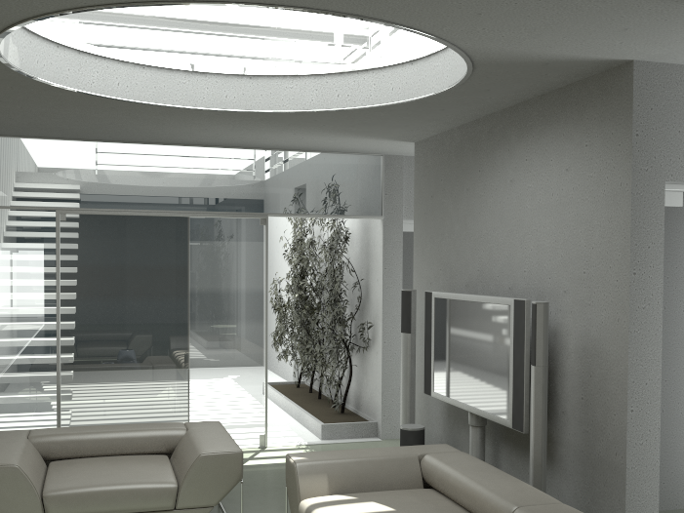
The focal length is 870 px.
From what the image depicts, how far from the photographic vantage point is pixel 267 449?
25.3 feet

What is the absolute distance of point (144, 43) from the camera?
17.3ft

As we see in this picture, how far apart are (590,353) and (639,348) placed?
0.36 meters

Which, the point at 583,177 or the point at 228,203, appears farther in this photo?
the point at 228,203

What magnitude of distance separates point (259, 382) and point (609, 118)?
14.2ft

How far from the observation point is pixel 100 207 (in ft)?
24.6

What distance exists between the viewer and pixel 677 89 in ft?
14.5

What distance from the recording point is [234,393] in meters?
7.74

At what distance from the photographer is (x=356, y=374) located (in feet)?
29.4

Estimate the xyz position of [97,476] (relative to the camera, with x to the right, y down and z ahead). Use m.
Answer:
(-1.41, 1.27, 5.00)

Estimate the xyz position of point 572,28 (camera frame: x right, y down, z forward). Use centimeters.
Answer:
(101, -100, 380)

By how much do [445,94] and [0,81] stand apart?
2.60 m

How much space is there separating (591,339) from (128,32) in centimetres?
313

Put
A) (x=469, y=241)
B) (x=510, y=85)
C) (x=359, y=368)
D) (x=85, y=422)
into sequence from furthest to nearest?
(x=359, y=368)
(x=85, y=422)
(x=469, y=241)
(x=510, y=85)

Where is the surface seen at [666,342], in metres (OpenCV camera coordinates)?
(1.75, 0.46, 4.59)

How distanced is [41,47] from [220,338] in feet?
11.0

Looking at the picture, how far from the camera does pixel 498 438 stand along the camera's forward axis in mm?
5742

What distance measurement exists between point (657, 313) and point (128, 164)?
4811 millimetres

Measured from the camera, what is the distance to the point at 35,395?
733 cm

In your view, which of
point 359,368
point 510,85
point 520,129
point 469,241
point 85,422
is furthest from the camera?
point 359,368

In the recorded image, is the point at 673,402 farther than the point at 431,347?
No

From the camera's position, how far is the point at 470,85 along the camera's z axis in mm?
5014

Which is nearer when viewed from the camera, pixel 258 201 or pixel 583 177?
pixel 583 177
